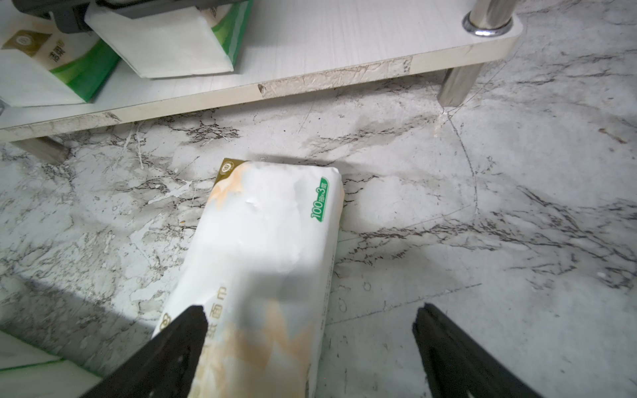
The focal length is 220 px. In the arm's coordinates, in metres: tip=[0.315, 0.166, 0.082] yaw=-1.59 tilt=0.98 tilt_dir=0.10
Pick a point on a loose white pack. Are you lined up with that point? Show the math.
Loose white pack: pixel (262, 258)
Where the gripper would land if it went straight down: (319, 321)
Offset right in the picture ≈ -0.031 m
Offset up in the picture ≈ 0.028 m
Picture right, in the arm's axes = (cos(yaw), sin(yaw)) = (cos(-1.59), sin(-1.59)) = (-0.019, -1.000)
Picture up, in the arm's axes = (-sin(yaw), cos(yaw)) = (1.000, -0.019)
Move = offset right · picture right + offset up · picture up = -0.031 · (-0.019, -1.000) + 0.028 · (1.000, -0.019) = (0.029, 0.030) m
Target = tip + move = (0.315, 0.166) + (0.029, 0.030) = (0.344, 0.196) m
Distance to move = √(0.029² + 0.030²) = 0.042 m
Lined up (within 0.02 m)? 0.042 ≥ 0.02, so no
